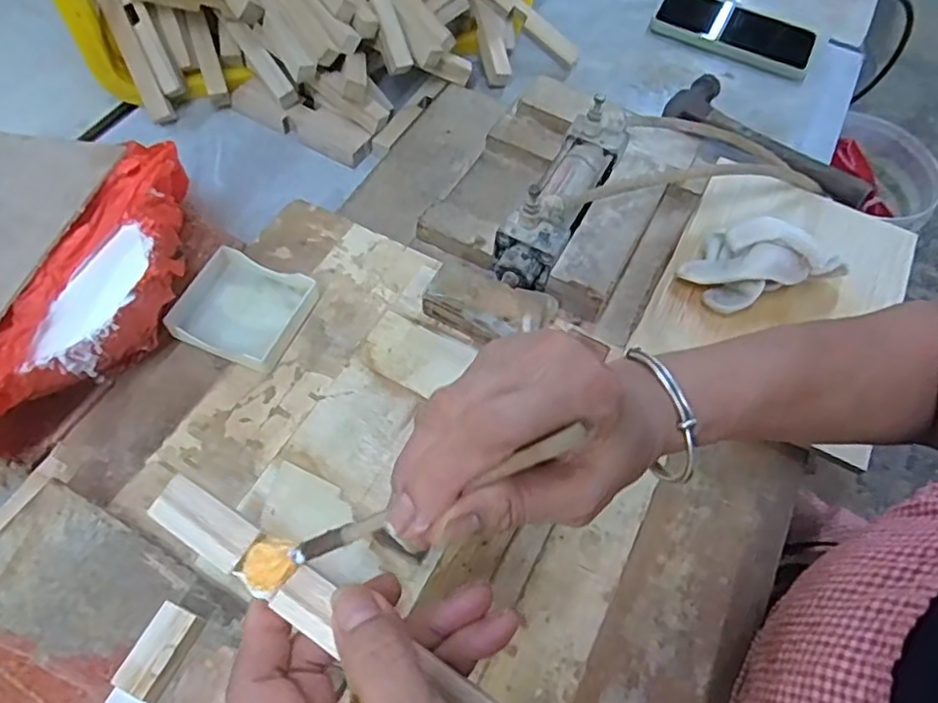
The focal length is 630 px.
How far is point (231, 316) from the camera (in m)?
0.417
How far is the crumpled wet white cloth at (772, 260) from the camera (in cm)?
47.6
